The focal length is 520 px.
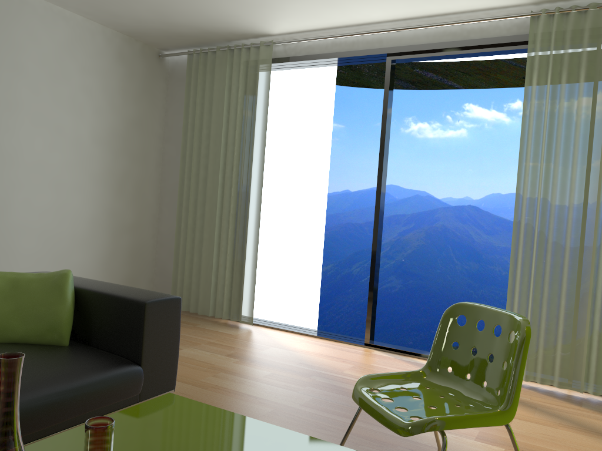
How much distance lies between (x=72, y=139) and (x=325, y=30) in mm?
2382

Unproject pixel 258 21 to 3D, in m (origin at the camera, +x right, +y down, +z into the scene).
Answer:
(-0.35, -1.70, 4.33)

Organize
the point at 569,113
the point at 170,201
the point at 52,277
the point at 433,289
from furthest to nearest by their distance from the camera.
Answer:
the point at 433,289
the point at 170,201
the point at 569,113
the point at 52,277

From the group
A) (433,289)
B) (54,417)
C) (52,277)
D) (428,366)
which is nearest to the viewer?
(54,417)

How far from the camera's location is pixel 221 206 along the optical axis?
4.96 metres

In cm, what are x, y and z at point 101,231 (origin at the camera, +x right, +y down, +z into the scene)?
(-186, 6, 488)

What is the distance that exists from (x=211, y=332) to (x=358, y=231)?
6399 millimetres

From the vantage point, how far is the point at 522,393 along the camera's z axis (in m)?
3.41

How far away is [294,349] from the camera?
4.10 m

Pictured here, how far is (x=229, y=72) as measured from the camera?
4928 millimetres

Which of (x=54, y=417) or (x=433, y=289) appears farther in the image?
(x=433, y=289)

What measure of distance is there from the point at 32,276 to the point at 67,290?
0.21 meters

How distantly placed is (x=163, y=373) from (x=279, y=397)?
79 centimetres

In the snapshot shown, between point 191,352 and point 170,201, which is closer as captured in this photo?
point 191,352

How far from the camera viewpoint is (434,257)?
10.2 m

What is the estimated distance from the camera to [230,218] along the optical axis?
4.85 meters

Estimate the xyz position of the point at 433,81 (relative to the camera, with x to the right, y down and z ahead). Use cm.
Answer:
(259, -281, 1020)

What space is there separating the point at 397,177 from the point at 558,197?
22.7 ft

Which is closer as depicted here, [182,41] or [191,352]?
[191,352]

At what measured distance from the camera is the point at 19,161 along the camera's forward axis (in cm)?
414

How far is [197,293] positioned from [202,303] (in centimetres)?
13

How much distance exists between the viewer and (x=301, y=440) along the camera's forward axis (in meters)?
1.67

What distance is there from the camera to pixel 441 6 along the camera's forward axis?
3765mm
